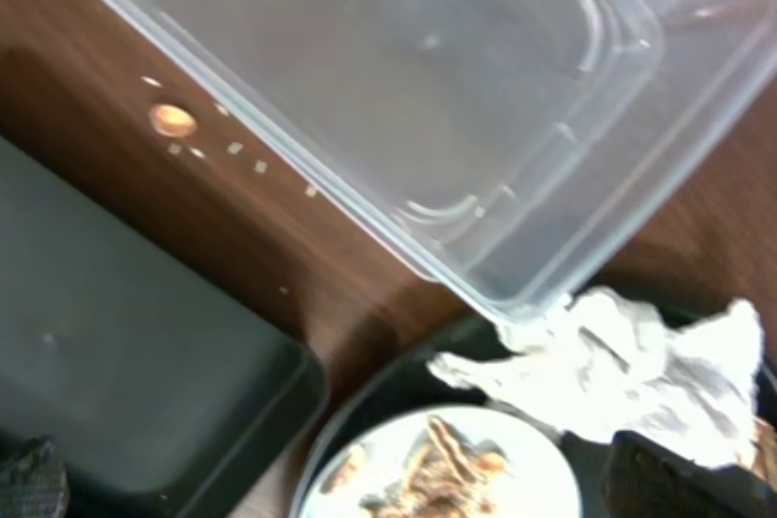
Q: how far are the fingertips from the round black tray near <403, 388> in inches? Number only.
10.0

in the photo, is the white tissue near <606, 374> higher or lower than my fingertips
higher

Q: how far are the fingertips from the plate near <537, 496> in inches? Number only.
12.9

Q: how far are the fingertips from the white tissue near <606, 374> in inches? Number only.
10.7

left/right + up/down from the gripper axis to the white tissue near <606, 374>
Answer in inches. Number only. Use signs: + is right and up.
(6.0, -4.8)

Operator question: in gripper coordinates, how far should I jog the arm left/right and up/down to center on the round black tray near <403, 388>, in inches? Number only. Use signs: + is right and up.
(1.6, -5.7)

